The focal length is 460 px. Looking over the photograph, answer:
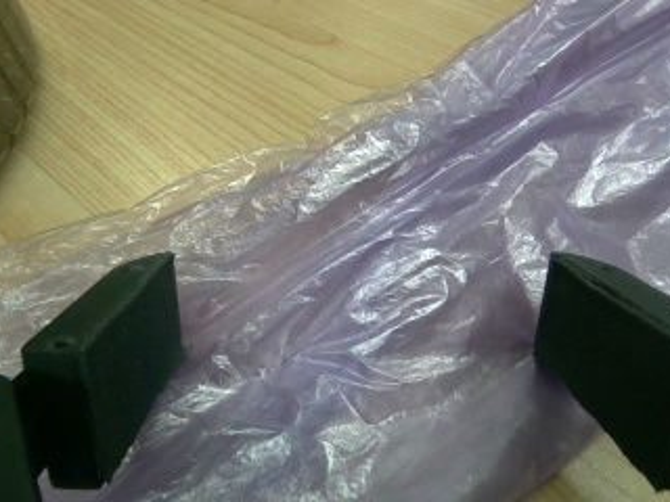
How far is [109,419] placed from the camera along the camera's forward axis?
6.3 centimetres

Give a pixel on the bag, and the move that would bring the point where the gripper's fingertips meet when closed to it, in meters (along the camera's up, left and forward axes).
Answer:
[371,275], offset (0.001, -0.003, -0.003)

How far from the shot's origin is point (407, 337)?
0.336 ft

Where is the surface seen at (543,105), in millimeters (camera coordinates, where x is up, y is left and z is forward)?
(44, -63, 138)

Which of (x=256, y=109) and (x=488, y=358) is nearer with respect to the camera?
(x=488, y=358)

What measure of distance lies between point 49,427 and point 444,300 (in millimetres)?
80

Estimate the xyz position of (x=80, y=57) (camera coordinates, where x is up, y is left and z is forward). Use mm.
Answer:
(64, 84, 147)

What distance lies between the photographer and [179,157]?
0.418 feet

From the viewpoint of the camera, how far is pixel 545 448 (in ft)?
0.304

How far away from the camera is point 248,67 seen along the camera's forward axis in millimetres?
145

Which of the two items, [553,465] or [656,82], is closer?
[553,465]

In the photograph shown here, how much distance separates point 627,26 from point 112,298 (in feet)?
0.573

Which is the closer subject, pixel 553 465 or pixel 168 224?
pixel 553 465

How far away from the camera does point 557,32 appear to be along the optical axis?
149 millimetres

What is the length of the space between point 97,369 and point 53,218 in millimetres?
76

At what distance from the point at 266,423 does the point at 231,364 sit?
0.56 inches

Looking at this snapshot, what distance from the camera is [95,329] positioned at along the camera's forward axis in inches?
2.41

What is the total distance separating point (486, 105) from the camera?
0.441ft
